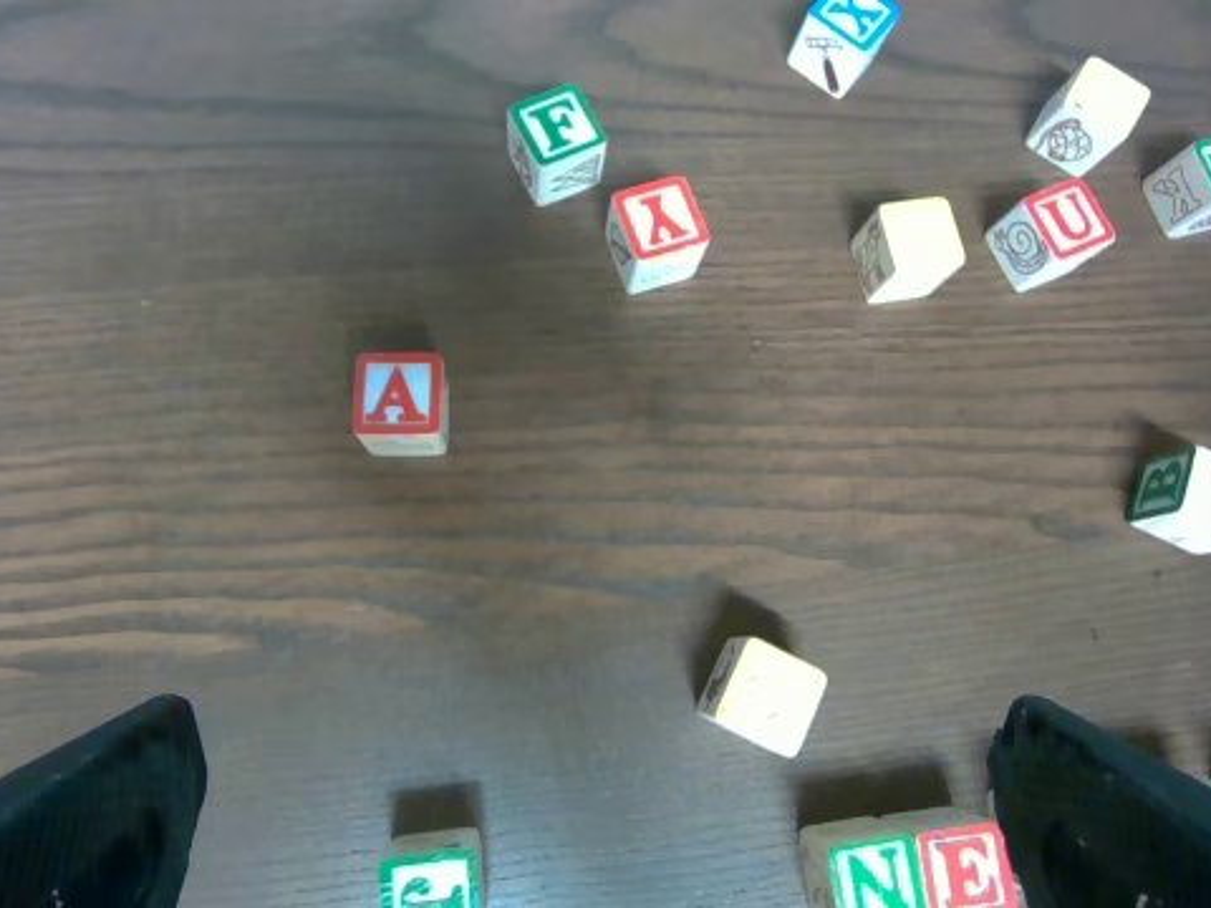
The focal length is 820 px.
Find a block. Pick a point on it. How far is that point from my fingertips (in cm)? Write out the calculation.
Where the fingertips would meet: pixel (582, 745), depth ~ 9.5 cm
Block: pixel (1093, 112), depth ~ 34.2 cm
Ahead = object depth - fingertip depth = 34.2 - 9.5 = 24.7 cm
Right of the fingertips ~ 21.3 cm
Down from the fingertips ~ -17.8 cm
Distance = sqrt(ahead**2 + right**2 + down**2) = sqrt(24.7**2 + 21.3**2 + (-17.8)**2) = 37.2 cm
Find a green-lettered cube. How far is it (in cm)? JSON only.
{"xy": [1199, 495], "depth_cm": 30.3}
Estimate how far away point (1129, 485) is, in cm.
33.4
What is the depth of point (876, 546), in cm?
31.9
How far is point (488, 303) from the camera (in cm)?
33.0
